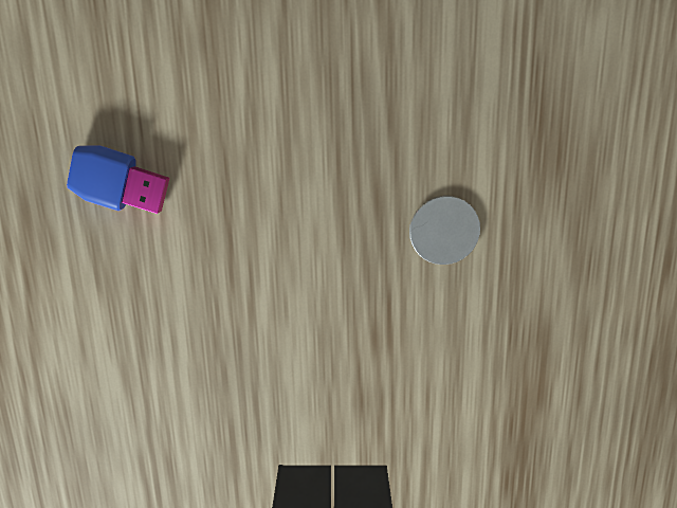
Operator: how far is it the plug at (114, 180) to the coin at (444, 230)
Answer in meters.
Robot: around 0.109 m
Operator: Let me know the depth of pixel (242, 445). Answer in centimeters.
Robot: around 20.3 cm
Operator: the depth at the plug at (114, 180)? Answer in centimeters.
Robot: around 16.6 cm
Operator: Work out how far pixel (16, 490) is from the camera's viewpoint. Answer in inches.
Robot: around 8.2 in
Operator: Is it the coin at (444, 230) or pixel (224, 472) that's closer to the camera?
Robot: the coin at (444, 230)
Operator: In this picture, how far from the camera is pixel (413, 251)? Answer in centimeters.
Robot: around 18.2 cm
